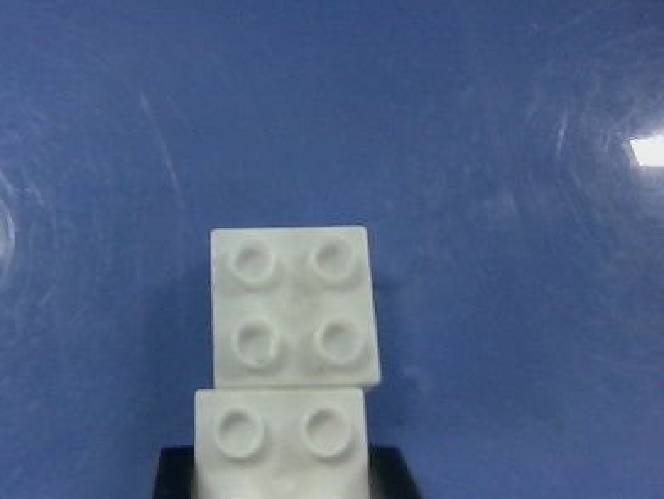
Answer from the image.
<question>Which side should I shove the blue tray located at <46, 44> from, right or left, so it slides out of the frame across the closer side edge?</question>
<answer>right</answer>
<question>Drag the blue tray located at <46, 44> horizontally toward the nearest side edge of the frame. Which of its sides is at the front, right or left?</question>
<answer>left</answer>
